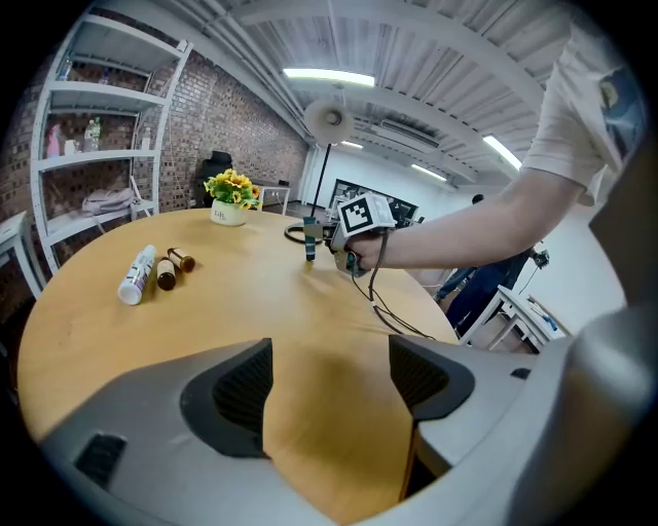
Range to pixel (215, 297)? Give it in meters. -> Seen from the camera, pixel (215, 297) lies at a depth of 0.214m.
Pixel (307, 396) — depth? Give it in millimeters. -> Pixel (307, 396) is at a depth of 137mm.
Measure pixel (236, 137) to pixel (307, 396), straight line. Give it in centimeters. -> The real-world distance between pixel (236, 137) and pixel (307, 396) is approximately 336.8cm.
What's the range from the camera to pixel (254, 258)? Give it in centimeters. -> From where the picture was taken, pixel (254, 258) is about 34.8cm away.
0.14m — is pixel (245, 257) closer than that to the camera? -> No.
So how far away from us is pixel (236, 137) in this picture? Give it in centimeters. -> The camera is separated from pixel (236, 137) by 203.3cm.
